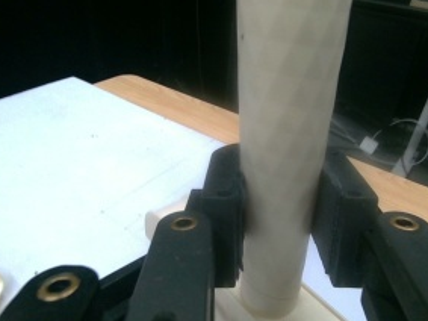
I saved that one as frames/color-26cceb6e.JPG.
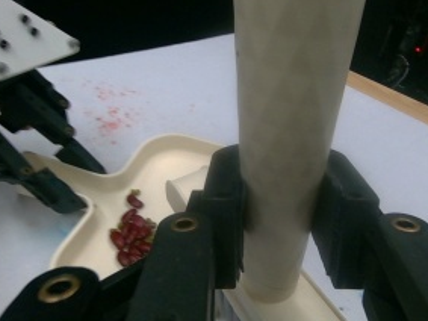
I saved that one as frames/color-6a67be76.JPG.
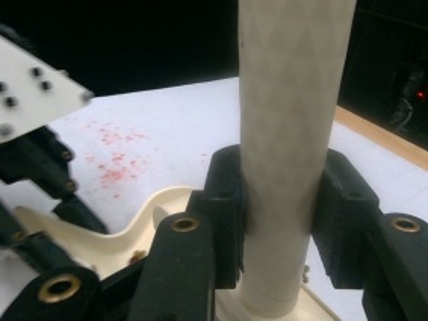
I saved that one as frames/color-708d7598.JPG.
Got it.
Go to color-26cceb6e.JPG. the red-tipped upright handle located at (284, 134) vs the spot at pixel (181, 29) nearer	The red-tipped upright handle located at (284, 134).
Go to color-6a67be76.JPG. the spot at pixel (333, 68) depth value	0.06 metres.
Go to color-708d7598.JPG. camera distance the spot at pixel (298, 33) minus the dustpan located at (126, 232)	-0.19 metres.
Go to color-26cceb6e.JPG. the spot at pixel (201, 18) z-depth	1.44 metres.
